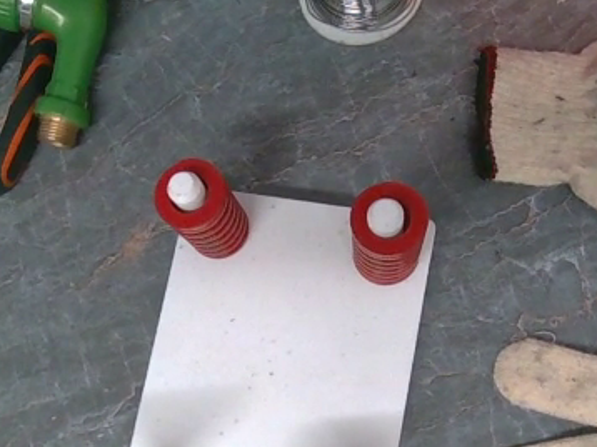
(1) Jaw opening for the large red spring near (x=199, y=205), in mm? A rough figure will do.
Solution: 27
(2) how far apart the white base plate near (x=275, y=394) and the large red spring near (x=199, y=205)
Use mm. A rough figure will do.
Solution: 92
